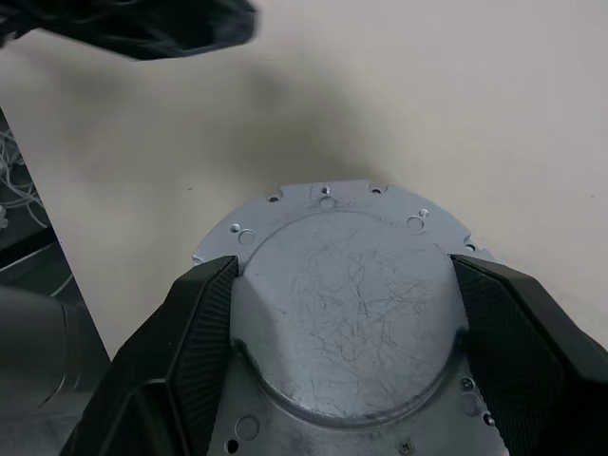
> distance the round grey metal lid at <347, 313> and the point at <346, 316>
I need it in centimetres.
0.1
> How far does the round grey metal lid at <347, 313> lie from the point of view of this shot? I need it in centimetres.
8.8
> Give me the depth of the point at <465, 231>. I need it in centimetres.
10.4
